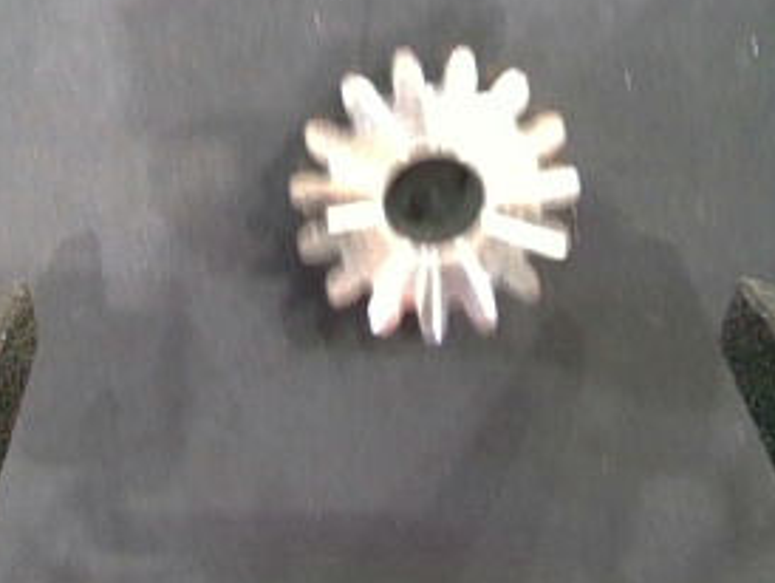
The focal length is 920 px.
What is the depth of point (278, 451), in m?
0.177
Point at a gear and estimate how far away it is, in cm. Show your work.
Location: (434, 193)
Edges: (402, 49), (459, 306)
Size in the image = √((459 − 402)² + (306 − 49)²) = 263 px
True size ≈ 3.8 cm
Depth = focal length × true size / size in the image = 920 × 3.8 / 263 = 13.3 cm
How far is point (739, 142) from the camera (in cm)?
15.2
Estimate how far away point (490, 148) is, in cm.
13.0
